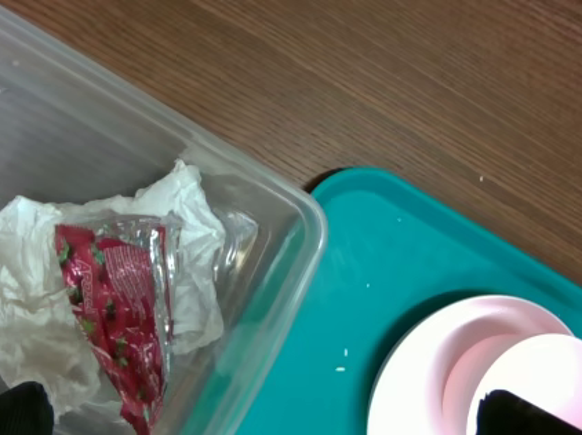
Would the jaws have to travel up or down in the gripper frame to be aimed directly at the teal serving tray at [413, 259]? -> down
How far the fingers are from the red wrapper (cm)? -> approx. 16.4 cm
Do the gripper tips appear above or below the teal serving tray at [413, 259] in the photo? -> below
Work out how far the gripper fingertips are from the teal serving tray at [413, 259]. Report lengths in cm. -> approx. 25.9 cm
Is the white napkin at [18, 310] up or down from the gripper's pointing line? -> down
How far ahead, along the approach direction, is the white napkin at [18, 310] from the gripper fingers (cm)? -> approx. 13.5 cm
